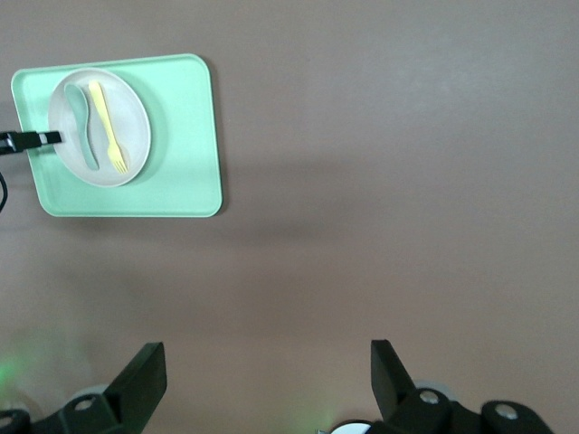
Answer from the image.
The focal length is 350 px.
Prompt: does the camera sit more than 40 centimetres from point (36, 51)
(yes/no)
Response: Yes.

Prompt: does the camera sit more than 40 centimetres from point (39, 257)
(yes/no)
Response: Yes.

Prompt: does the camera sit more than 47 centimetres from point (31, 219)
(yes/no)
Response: Yes.

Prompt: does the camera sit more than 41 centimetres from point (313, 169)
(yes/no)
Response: Yes.

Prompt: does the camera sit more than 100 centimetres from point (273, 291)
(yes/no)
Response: No.

